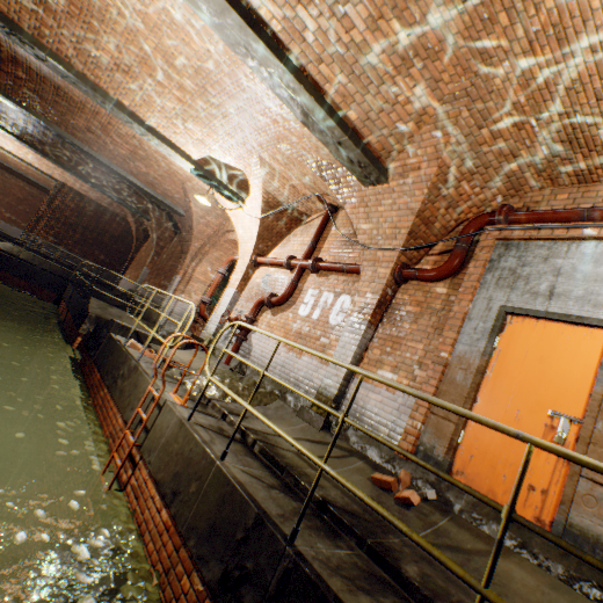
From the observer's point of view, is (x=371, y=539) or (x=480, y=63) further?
(x=480, y=63)

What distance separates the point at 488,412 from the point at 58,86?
11.8 m

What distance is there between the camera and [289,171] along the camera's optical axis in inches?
314

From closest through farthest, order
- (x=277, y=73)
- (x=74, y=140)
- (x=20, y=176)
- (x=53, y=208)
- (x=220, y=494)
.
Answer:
(x=220, y=494), (x=277, y=73), (x=74, y=140), (x=53, y=208), (x=20, y=176)

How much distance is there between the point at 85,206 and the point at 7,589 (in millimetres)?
18817

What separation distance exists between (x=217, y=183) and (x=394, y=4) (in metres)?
6.48

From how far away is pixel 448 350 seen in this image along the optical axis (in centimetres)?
475

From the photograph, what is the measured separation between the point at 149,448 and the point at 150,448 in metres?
0.03

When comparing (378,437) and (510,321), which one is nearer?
(378,437)

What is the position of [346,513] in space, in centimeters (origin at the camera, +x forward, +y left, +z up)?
(346, -42, -195)

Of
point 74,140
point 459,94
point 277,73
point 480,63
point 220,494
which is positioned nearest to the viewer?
point 220,494

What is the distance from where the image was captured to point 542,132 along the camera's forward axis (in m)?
4.19

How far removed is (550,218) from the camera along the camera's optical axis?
4.57m

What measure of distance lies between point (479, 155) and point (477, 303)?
1952mm

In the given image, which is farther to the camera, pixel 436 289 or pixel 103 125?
pixel 103 125

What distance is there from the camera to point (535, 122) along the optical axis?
13.5 feet

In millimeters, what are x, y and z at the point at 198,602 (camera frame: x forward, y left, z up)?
(3053, 809, -2396)

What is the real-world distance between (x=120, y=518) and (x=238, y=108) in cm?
640

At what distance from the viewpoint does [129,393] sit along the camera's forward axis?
6.09 m

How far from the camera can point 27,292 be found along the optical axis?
1789cm

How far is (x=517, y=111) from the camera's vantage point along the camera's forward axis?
4.09 meters

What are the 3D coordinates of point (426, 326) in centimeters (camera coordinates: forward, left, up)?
(537, -184, -36)

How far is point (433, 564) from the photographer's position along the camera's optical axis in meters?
3.09
